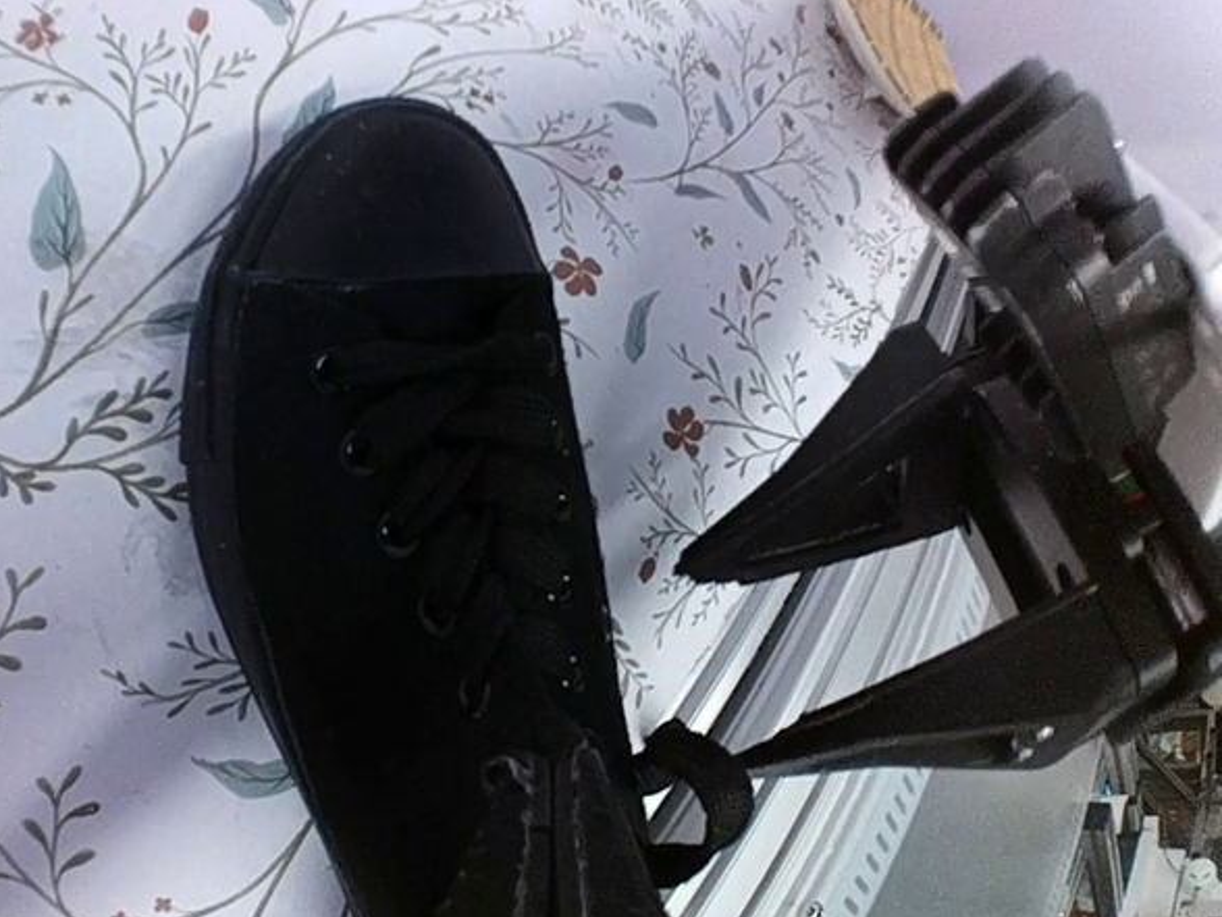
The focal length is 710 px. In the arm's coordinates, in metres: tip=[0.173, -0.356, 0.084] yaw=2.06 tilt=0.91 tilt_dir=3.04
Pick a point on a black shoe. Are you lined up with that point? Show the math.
Black shoe: pixel (393, 510)
Going straight down, the gripper lands at: (445, 740)
Offset right in the picture ≈ -0.011 m
Offset up in the picture ≈ 0.042 m
Picture right, in the arm's axes = (cos(yaw), sin(yaw)) = (cos(2.06), sin(2.06)) = (-0.470, 0.883)
Picture up, in the arm's axes = (-sin(yaw), cos(yaw)) = (-0.883, -0.470)
Move = offset right × picture right + offset up × picture up = -0.011 × (-0.470, 0.883) + 0.042 × (-0.883, -0.470) = (-0.032, -0.029) m
Target = tip + move = (0.173, -0.356) + (-0.032, -0.029) = (0.141, -0.385) m
Length of the move = √((-0.032)² + (-0.029)²) = 0.043 m
Lined up (within 0.02 m)? 0.043 ≥ 0.02, so no
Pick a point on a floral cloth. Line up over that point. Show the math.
Floral cloth: pixel (96, 82)
Going straight down, the gripper lands at: (445, 740)
Offset right in the picture ≈ -0.089 m
Offset up in the picture ≈ 0.147 m
Picture right, in the arm's axes = (cos(yaw), sin(yaw)) = (cos(2.06), sin(2.06)) = (-0.470, 0.883)
Picture up, in the arm's axes = (-sin(yaw), cos(yaw)) = (-0.883, -0.470)
Move = offset right × picture right + offset up × picture up = -0.089 × (-0.470, 0.883) + 0.147 × (-0.883, -0.470) = (-0.088, -0.148) m
Target = tip + move = (0.173, -0.356) + (-0.088, -0.148) = (0.085, -0.504) m
Length of the move = √((-0.088)² + (-0.148)²) = 0.172 m
Already lined up (within 0.02 m)? 0.172 ≥ 0.02, so no
